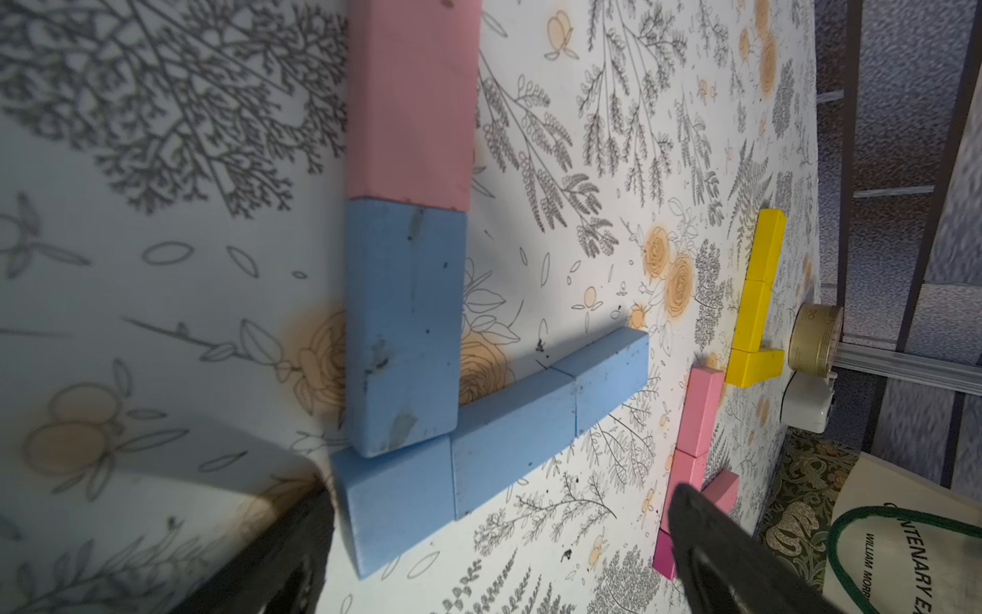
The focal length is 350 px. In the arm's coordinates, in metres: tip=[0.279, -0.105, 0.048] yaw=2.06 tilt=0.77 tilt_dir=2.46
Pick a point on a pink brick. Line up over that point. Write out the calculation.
Pink brick: pixel (408, 95)
Going straight down, the gripper lands at: (459, 469)
Error right in the image ≈ -0.013 m
Error up in the image ≈ 0.097 m
Image right, in the arm's axes = (cos(yaw), sin(yaw)) = (cos(2.06), sin(2.06)) = (-0.470, 0.883)
Image up, in the arm's axes = (-sin(yaw), cos(yaw)) = (-0.883, -0.470)
Move = error right × image right + error up × image up = -0.013 × (-0.470, 0.883) + 0.097 × (-0.883, -0.470) = (-0.080, -0.057) m
Target = tip + move = (0.279, -0.105) + (-0.080, -0.057) = (0.199, -0.162) m
Distance to move = √((-0.080)² + (-0.057)²) = 0.098 m
Lined up to begin with (within 0.02 m)? 0.098 ≥ 0.02, so no
